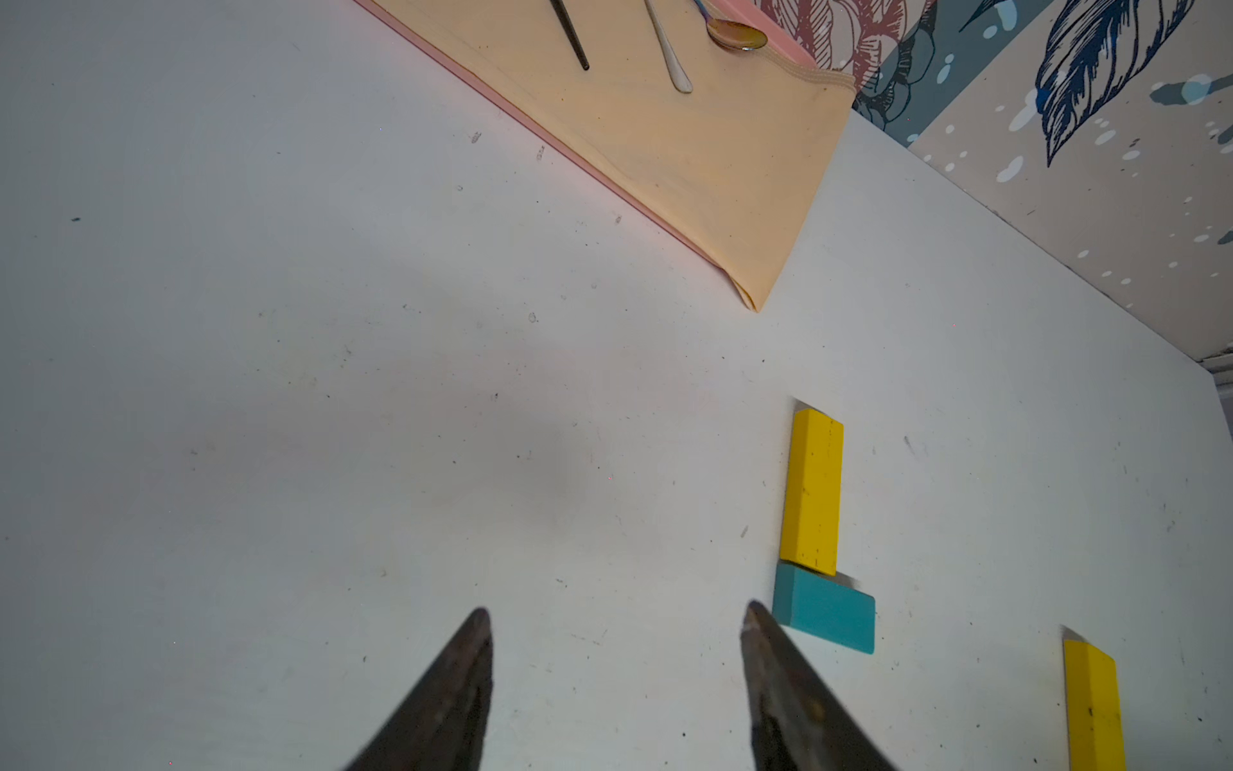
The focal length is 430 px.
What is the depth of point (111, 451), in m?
0.165
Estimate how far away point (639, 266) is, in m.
0.282
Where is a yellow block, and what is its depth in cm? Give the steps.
Pixel: (815, 461)
Edges: (807, 568), (816, 411)
Size in the image = √((816 - 807)² + (568 - 411)²) = 157 px
True size ≈ 9.1 cm
Distance = focal length · true size / size in the image = 430 · 9.1 / 157 = 24.9 cm
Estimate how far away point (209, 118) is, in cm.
21.2
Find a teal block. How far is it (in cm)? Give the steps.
Pixel: (815, 606)
Edges: (774, 590), (874, 624)
Size in the image = √((874 - 774)² + (624 - 590)²) = 106 px
True size ≈ 6.2 cm
Distance = focal length · true size / size in the image = 430 · 6.2 / 106 = 25.2 cm
